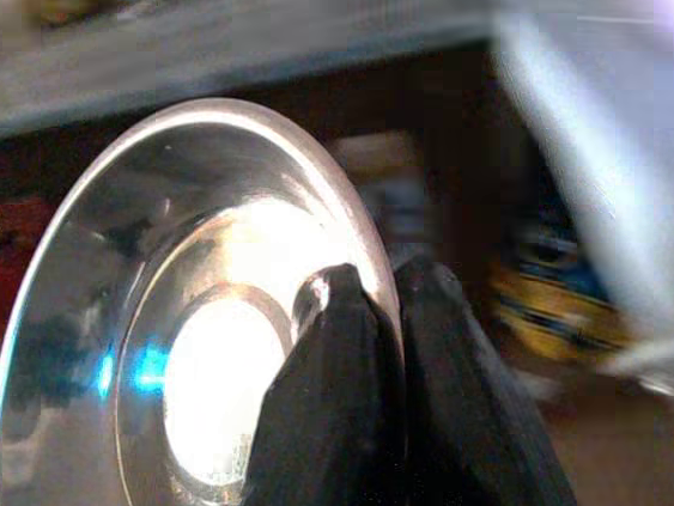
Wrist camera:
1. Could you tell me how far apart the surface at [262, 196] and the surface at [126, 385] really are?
approx 8.9 cm
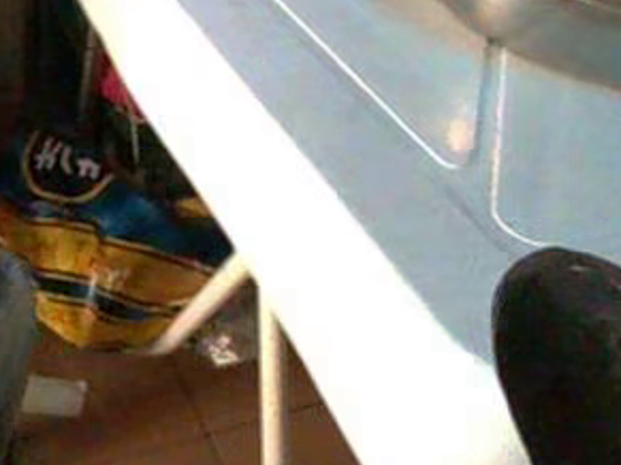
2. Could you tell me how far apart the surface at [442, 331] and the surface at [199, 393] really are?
approx 86.7 cm
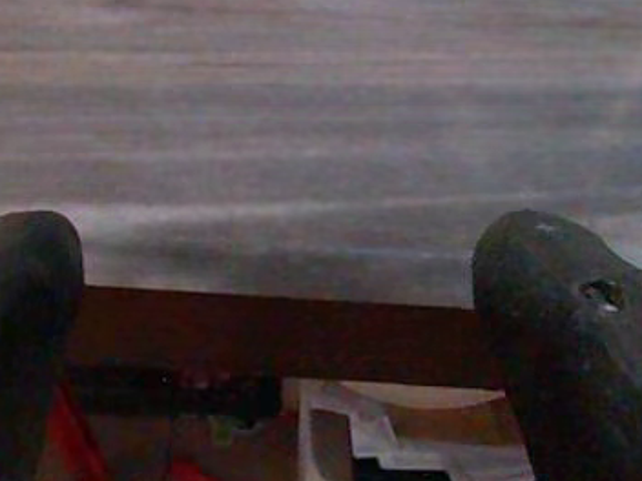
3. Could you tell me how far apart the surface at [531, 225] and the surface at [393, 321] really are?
approx 6.3 cm
